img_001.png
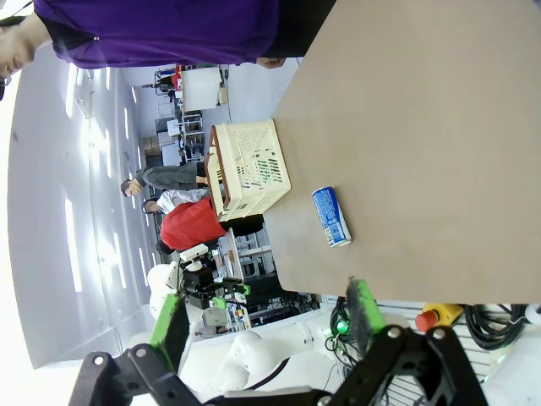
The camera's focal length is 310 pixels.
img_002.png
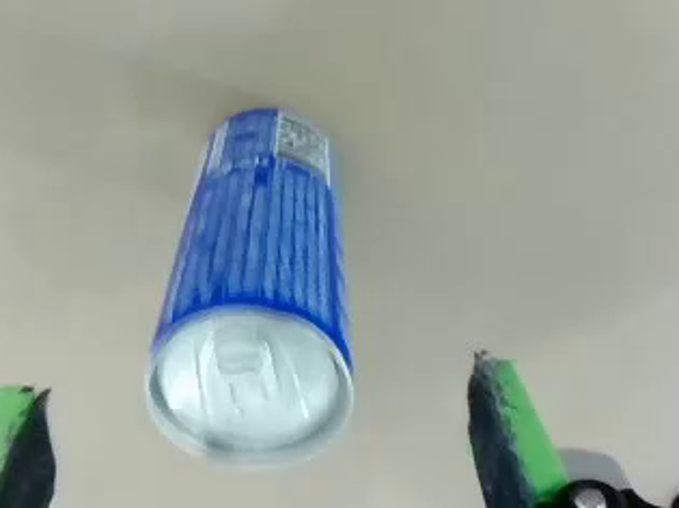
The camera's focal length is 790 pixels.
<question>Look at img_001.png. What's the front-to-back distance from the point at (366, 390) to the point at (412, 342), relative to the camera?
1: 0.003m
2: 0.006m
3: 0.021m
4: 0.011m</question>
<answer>3</answer>
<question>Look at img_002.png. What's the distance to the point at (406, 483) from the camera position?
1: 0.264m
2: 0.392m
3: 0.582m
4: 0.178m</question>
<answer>2</answer>
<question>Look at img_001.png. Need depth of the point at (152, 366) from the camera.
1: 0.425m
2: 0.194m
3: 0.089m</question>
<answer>3</answer>
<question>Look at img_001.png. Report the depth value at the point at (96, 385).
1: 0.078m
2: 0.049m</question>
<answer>1</answer>
